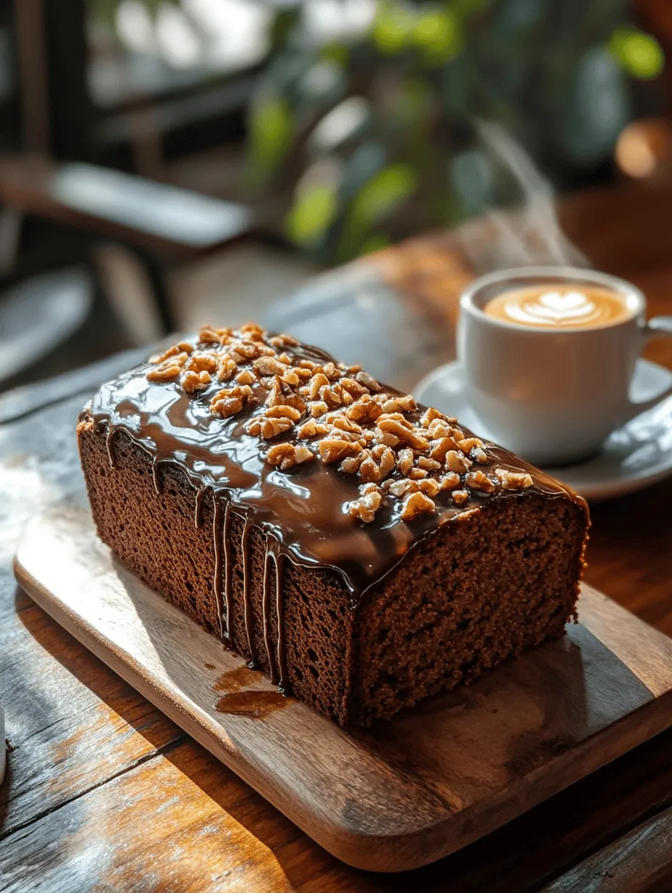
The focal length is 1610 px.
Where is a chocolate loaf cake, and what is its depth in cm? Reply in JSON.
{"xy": [327, 520], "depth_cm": 60.0}
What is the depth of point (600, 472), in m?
0.747
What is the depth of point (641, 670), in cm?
63.1
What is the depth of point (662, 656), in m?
0.638
